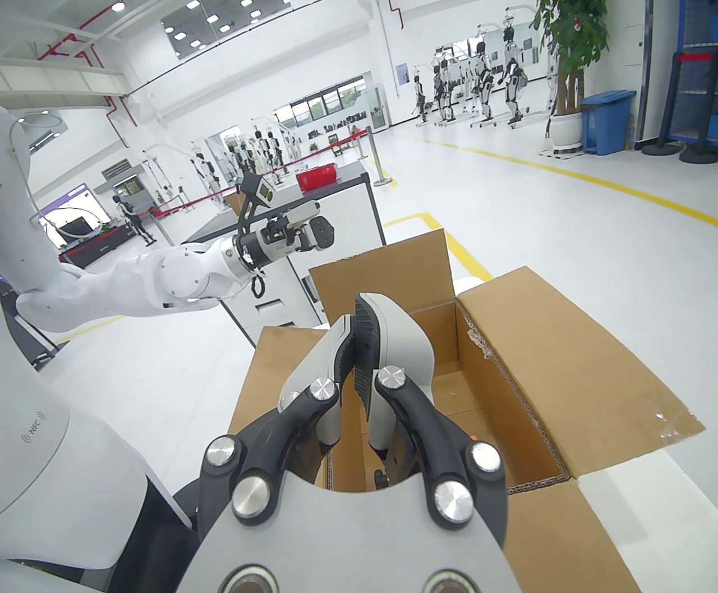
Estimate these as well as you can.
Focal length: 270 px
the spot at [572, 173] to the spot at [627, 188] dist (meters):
0.54
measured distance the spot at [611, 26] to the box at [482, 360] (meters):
3.71
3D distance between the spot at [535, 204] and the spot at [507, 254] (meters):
0.81
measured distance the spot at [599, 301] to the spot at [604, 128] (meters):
2.32
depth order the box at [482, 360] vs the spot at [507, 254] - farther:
spot at [507, 254]
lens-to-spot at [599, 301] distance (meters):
1.31
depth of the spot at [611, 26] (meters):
2.07
